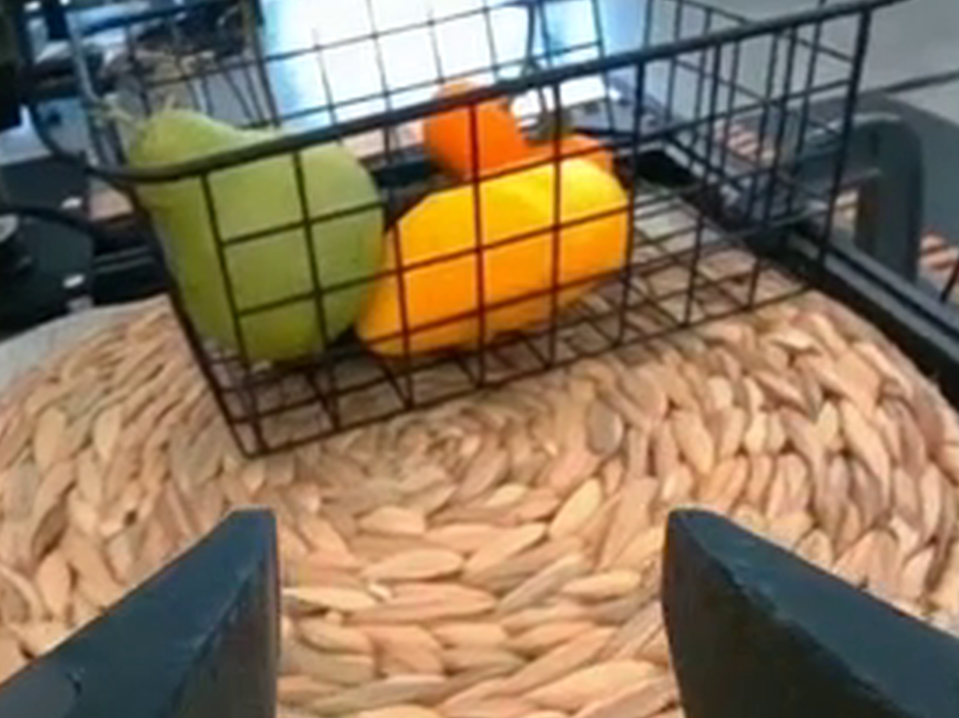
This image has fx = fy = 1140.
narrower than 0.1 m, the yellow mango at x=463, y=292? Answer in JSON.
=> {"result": true}
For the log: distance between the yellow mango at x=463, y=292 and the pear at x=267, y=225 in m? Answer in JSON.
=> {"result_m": 0.078}
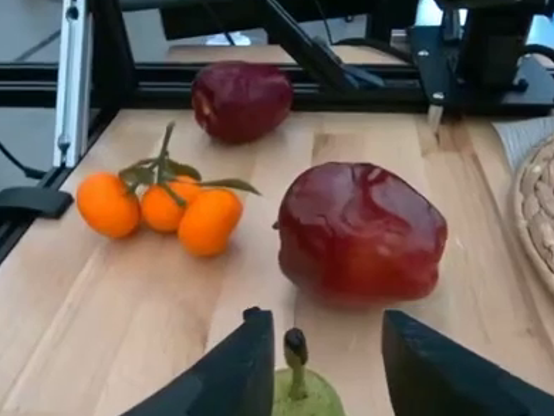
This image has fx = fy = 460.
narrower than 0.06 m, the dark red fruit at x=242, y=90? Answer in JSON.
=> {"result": false}
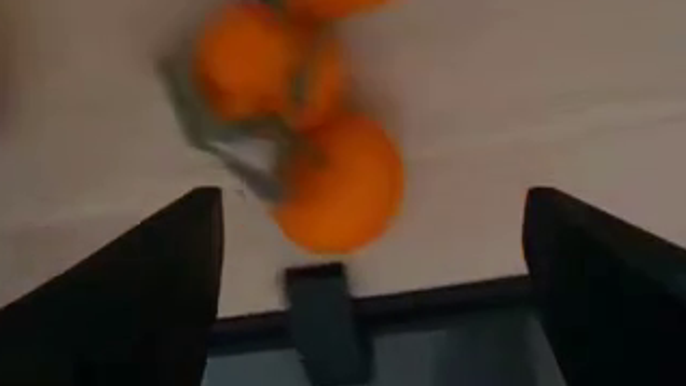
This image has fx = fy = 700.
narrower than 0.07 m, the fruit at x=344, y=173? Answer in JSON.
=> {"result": true}
